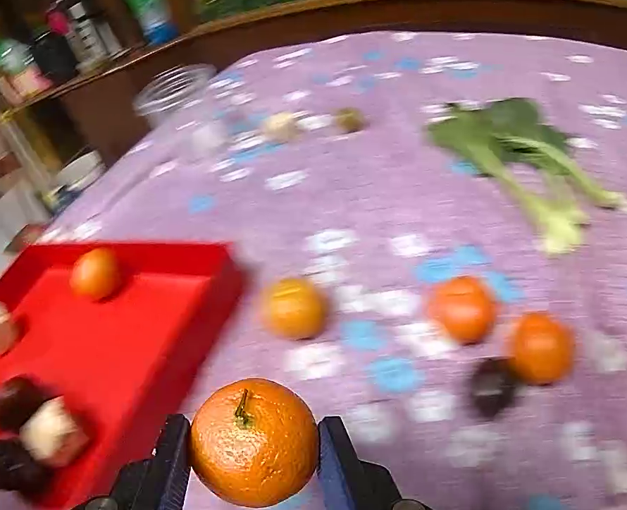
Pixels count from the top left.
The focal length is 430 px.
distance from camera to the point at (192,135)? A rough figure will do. about 41 cm
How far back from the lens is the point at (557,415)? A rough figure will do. about 16 cm
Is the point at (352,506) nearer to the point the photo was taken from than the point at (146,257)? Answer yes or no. yes
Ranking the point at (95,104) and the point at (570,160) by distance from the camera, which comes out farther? the point at (95,104)
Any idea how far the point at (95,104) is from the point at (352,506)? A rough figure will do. about 173 cm
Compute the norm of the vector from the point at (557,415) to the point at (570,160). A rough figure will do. about 20 cm
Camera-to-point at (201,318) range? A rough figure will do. about 22 cm
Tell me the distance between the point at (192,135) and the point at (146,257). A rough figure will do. about 17 cm
